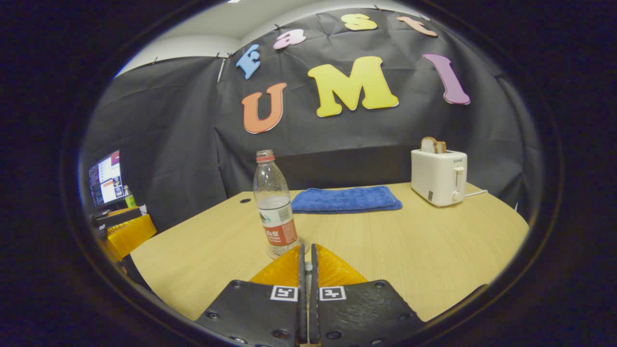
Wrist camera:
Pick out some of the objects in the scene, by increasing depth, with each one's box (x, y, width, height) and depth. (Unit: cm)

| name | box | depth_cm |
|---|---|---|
| clear plastic bottle | [253, 149, 47, 107] | 25.2 |
| bread slice | [421, 136, 25, 18] | 37.7 |
| yellow letter M | [308, 56, 91, 61] | 46.7 |
| blue towel | [292, 186, 110, 28] | 47.1 |
| orange letter U | [241, 82, 45, 52] | 76.7 |

